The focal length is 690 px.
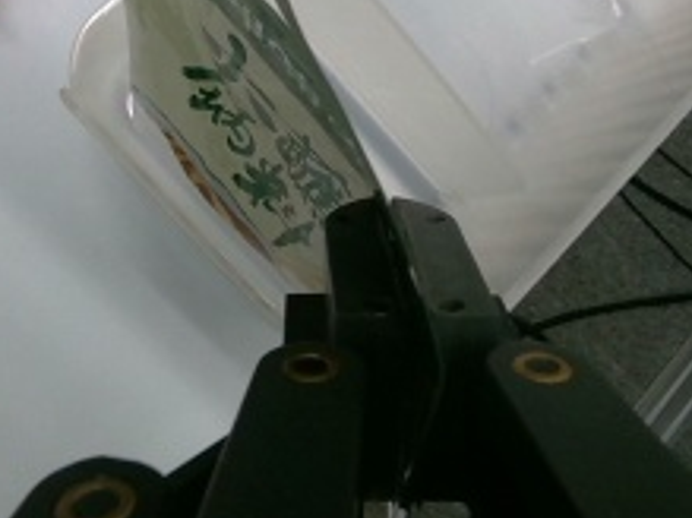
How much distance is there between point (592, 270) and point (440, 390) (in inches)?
40.43

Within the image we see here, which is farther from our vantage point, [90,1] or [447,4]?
[447,4]

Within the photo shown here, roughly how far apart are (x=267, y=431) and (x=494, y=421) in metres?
0.023

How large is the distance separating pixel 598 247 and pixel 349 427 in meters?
1.049

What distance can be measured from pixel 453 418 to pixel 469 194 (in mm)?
217

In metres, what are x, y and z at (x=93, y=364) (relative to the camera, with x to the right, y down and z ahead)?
(-0.092, 0.038, 0.250)

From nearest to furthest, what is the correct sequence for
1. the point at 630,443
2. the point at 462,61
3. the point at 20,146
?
the point at 630,443, the point at 20,146, the point at 462,61

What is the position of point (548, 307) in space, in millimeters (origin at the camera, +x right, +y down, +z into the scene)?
(295, 70, 1023)

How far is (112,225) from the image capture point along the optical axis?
251mm

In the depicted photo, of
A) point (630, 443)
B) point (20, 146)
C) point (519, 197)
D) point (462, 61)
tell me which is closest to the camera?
point (630, 443)

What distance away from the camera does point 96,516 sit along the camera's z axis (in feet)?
0.183

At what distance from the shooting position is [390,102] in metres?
0.281

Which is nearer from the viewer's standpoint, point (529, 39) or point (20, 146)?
point (20, 146)

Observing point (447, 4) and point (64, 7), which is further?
point (447, 4)

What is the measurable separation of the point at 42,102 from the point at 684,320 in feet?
3.490

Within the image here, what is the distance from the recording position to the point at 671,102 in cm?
22.4

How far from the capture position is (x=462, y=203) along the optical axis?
0.285m

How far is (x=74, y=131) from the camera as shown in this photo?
246 millimetres

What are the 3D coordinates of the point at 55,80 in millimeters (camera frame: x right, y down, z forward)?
(-107, -66, 244)

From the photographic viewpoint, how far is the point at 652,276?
106.7 centimetres

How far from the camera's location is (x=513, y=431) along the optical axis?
0.214 ft

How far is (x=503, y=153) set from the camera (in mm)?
292
